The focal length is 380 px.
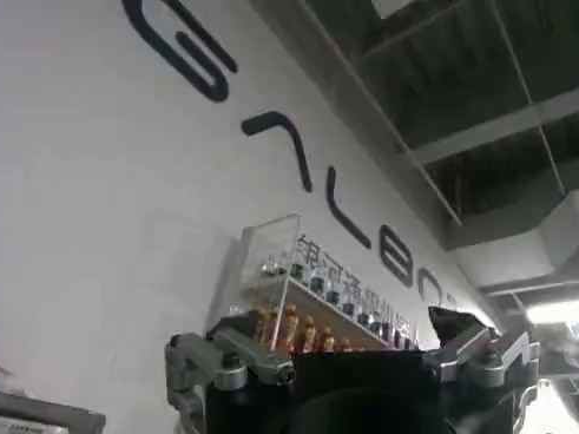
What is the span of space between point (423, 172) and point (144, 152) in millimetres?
1942

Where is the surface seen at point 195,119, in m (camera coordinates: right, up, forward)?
(-0.311, 0.324, 1.293)

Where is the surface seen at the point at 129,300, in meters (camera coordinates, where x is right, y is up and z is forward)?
(-0.388, -0.202, 0.954)

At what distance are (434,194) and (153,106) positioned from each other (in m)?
2.037

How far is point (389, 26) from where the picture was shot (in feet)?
7.041

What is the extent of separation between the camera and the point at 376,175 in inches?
84.57

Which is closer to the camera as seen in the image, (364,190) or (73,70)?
(73,70)

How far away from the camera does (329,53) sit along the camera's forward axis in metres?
2.089

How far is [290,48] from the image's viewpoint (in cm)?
187.1

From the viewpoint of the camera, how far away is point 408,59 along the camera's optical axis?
7.503ft

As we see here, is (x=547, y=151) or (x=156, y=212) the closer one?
(x=156, y=212)

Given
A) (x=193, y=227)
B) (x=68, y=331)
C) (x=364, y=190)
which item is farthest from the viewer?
(x=364, y=190)

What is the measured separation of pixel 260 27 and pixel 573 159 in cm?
213.1

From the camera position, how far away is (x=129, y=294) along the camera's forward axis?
95.8cm

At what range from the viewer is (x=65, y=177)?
0.930 m

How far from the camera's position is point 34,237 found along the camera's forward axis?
33.34 inches

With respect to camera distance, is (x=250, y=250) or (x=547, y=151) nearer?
(x=250, y=250)

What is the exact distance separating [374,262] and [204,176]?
967 mm

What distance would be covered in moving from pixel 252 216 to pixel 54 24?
2.521 ft

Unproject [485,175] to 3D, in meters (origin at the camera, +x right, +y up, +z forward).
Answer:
(1.405, 0.299, 2.646)

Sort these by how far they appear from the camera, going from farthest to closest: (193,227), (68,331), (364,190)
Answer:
(364,190), (193,227), (68,331)

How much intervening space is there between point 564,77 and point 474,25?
558 millimetres

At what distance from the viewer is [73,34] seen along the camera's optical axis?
106.2 centimetres
